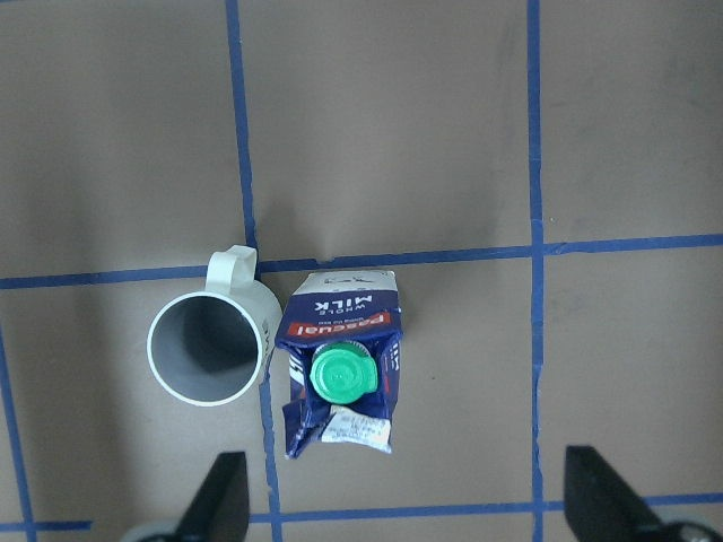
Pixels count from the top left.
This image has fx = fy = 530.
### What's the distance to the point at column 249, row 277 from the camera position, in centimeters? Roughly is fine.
Around 43 cm.

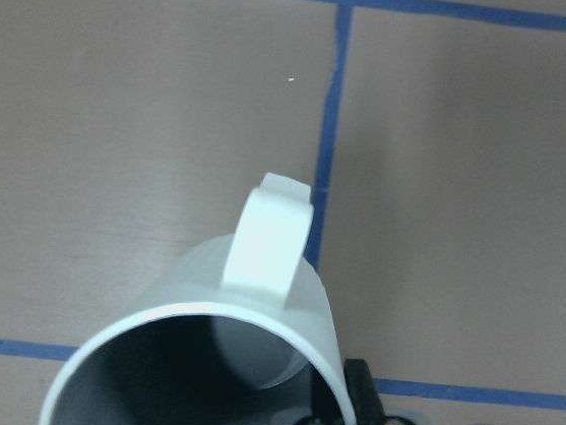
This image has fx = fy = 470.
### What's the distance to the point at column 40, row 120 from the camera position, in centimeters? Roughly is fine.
Around 30 cm.

